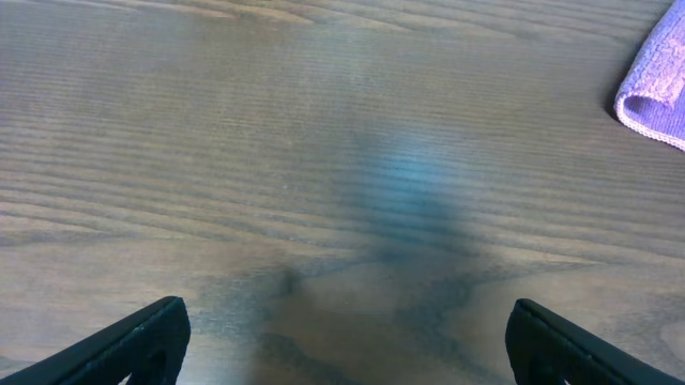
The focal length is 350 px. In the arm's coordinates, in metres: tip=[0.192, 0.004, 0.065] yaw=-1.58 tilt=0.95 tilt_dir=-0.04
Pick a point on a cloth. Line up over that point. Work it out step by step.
Cloth: pixel (650, 101)
Going straight down, the gripper lands at: (334, 343)
Error right in the picture ≈ 0.219 m
Error up in the picture ≈ 0.159 m
Picture right, in the arm's axes = (cos(yaw), sin(yaw)) = (cos(-1.58), sin(-1.58)) = (-0.009, -1.000)
Picture up, in the arm's axes = (-sin(yaw), cos(yaw)) = (1.000, -0.009)
Move = error right × picture right + error up × picture up = 0.219 × (-0.009, -1.000) + 0.159 × (1.000, -0.009) = (0.157, -0.220) m
New position = tip + move = (0.192, 0.004) + (0.157, -0.220) = (0.349, -0.216) m
Length of the move = √(0.157² + (-0.220)²) = 0.270 m
Lined up before the move (within 0.02 m)? 0.270 ≥ 0.02, so no
